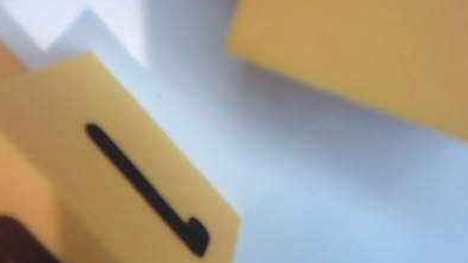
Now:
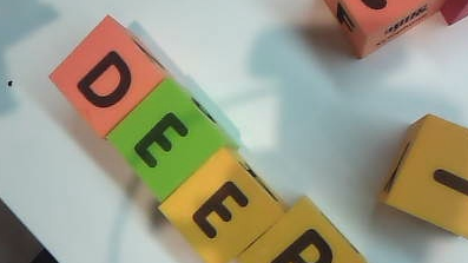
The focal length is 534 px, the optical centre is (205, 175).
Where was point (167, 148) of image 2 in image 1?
out of view
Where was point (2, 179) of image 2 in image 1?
out of view
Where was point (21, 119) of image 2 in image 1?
out of view
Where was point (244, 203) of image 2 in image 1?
out of view
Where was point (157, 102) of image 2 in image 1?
out of view
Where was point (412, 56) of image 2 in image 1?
out of view
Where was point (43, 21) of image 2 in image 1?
out of view
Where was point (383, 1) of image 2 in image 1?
out of view
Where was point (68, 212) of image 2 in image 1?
out of view
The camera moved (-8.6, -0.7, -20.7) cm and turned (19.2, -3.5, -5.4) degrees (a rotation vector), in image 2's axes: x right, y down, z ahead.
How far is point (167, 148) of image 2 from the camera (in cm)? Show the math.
Same point in image 1: out of view, so can't triangulate
Depth by eye ≈ 29.9 cm
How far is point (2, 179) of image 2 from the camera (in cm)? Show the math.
Same point in image 1: out of view, so can't triangulate
Depth by eye ≈ 37.4 cm
